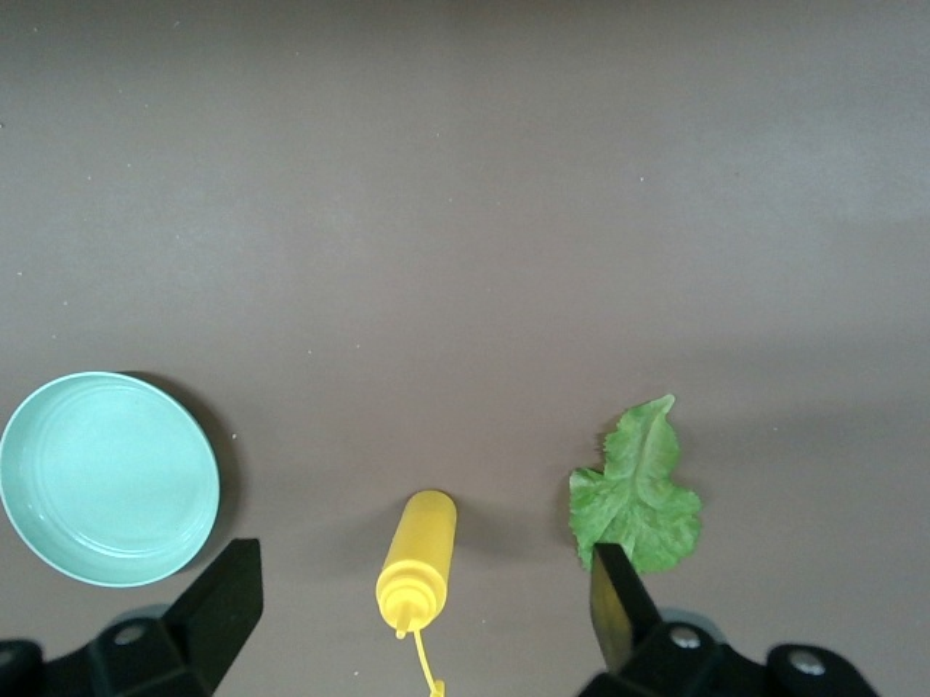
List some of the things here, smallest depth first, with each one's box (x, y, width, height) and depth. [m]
- yellow squeeze bottle: [376, 491, 80, 206]; 0.362 m
- green lettuce leaf: [570, 395, 132, 179]; 0.486 m
- turquoise plate: [0, 372, 219, 215]; 0.512 m

